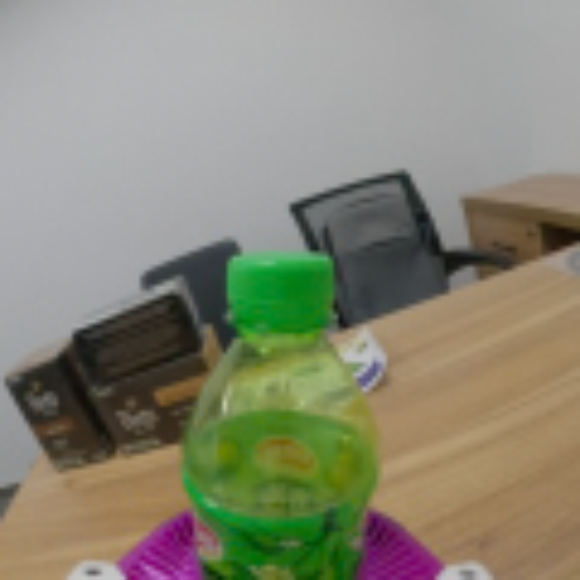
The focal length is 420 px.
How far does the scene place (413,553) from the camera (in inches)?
3.77

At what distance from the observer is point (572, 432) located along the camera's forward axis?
10.31 inches

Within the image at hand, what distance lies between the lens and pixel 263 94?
1512mm

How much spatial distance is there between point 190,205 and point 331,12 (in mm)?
1006

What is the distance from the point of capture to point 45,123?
4.656 feet

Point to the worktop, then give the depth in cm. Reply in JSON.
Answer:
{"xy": [534, 451], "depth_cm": 26.4}

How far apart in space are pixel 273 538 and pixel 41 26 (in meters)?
2.057

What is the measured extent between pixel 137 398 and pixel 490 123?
180.4cm

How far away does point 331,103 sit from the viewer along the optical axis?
5.072 ft

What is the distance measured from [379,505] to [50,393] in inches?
15.17

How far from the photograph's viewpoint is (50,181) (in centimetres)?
147.2

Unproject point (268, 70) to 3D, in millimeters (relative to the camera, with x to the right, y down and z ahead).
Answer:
(-78, -868, 1494)

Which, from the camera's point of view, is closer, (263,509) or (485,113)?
(263,509)

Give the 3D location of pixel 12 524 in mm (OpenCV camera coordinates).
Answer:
(-337, 272, 365)

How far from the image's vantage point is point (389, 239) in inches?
46.08

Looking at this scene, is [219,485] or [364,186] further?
[364,186]

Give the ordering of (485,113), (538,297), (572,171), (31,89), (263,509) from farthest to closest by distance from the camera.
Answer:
(485,113) → (31,89) → (572,171) → (538,297) → (263,509)

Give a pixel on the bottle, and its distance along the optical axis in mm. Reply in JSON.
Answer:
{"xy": [277, 485], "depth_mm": 85}

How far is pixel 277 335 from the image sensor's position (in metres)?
0.097
